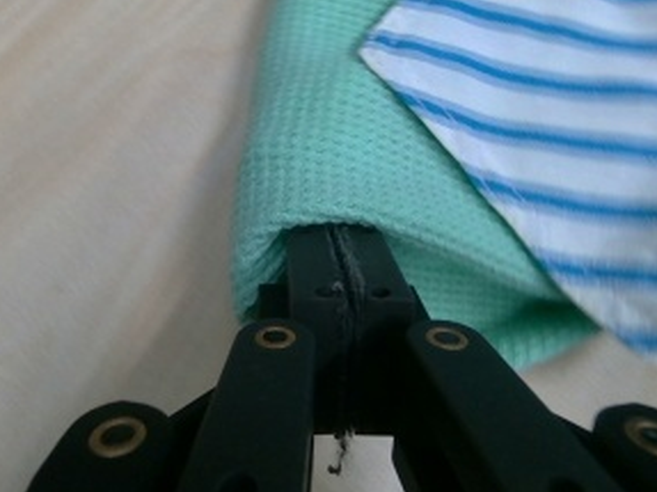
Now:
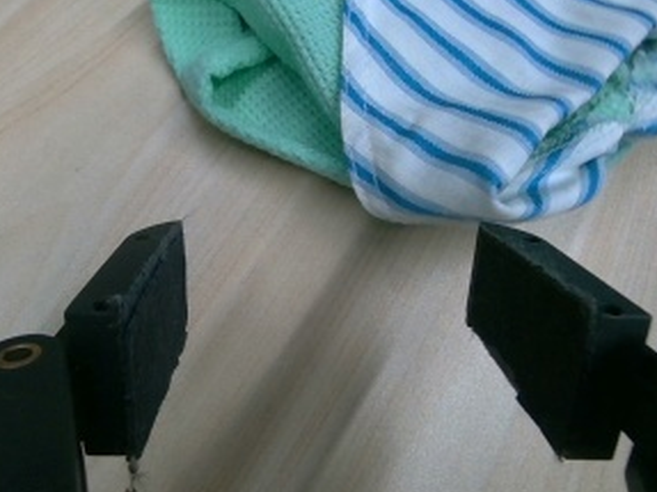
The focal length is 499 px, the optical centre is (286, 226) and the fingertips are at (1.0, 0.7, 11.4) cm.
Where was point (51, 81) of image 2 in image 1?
[20, 174]
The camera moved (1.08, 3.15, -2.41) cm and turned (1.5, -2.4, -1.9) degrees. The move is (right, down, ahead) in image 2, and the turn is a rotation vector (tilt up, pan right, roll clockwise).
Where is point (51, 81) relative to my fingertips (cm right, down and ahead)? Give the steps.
Match in image 1: (20, 174)
Lens distortion: small
Corrected for the turn = (20, 174) rotated by (-1.5, 2.4, 1.9) degrees = (49, 180)
Disparity in y = 180 - 81 = 99 px
Pixels from centre = 180 - 226 = -46 px
Depth = (focal length * move down - pixels from centre * move ahead) / disparity = (499 * 3.15 - (-46) * (-2.41)) / 99 = (1571.85 - 110.86) / 99 = 1460.99 / 99 = 14.8 cm
Right of the camera = (x - centre x) * depth / focal length = (51 - 286) * 14.8 / 499 = -7.0 cm
Down from the camera = (y - centre y) * depth / focal length = (81 - 226) * 14.8 / 499 = -4.3 cm
Offset = (right, down, depth) - fingertips = (-7.0, -4.3, 14.8) - (1.0, 0.7, 11.4) = (-8.0, -5.0, 3.4) cm
Between the fingers? no
